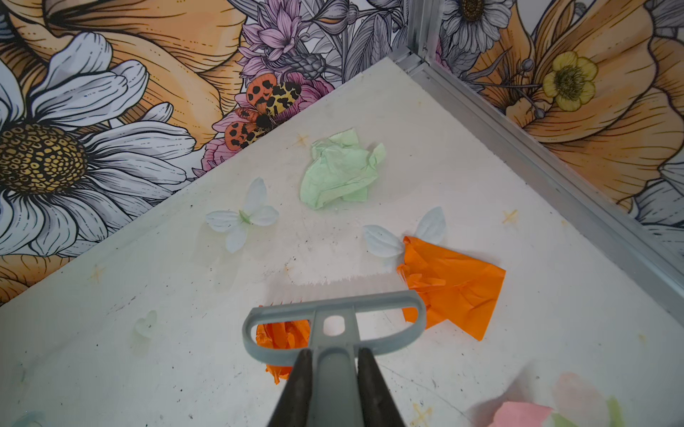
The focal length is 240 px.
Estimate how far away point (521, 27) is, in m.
0.304
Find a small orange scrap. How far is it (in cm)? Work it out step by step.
Location: (457, 283)
Endpoints: (430, 327), (456, 252)
Span in pixels = √((456 - 430)² + (327 - 252)²) = 79 px
Physical span ≈ 8.4 cm
Depth = focal length · physical span / span in pixels = 240 · 8.4 / 79 = 25.5 cm
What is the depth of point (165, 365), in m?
0.304
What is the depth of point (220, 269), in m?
0.335
